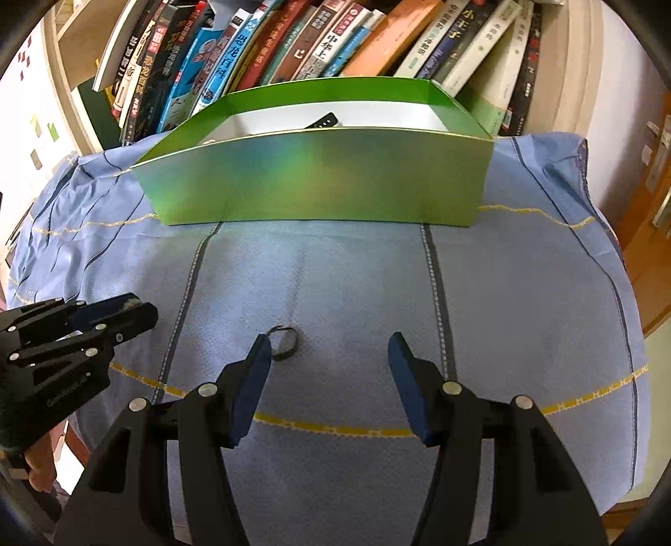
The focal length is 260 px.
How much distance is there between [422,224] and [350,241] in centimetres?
5.7

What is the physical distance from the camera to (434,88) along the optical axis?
0.224 meters

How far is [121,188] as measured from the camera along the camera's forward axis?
0.309 metres

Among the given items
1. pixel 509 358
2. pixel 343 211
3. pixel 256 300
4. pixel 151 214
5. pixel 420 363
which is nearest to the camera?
pixel 420 363

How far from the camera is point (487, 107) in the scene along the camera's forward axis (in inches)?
9.94

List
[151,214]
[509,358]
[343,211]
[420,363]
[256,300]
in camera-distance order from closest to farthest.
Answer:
[420,363], [509,358], [256,300], [343,211], [151,214]

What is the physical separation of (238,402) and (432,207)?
16.4 cm

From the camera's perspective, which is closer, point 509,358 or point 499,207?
point 509,358

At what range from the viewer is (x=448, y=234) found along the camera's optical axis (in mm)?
174

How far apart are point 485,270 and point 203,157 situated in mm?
209

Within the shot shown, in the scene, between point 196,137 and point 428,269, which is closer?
point 428,269

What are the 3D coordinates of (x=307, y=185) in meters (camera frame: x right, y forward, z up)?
(-0.016, 0.167, 0.060)

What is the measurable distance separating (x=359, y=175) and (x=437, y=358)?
118 millimetres

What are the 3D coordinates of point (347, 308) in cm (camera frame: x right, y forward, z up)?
(0.9, 14.8, -2.0)

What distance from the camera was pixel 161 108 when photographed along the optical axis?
0.924 ft

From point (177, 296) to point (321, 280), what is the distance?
107 millimetres

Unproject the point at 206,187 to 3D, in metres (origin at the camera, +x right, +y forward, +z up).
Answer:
(-0.096, 0.174, 0.067)

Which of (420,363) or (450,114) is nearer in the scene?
(420,363)

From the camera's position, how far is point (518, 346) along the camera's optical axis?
11.7cm

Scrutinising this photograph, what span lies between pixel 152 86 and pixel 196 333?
1.225ft

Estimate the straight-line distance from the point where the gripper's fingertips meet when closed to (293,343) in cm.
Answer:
2.4

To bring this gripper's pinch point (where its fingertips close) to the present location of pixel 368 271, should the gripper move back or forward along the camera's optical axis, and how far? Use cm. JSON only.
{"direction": "forward", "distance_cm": 3.3}

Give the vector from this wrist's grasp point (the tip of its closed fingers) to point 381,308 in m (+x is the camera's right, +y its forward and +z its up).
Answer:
(0.027, 0.016, 0.016)

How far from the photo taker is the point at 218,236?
19.5cm

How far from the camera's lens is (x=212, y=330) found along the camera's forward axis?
0.481ft

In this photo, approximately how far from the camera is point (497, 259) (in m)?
0.156

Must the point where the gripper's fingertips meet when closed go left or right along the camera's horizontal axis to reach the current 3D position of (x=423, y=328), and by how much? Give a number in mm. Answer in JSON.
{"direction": "right", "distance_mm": 50}
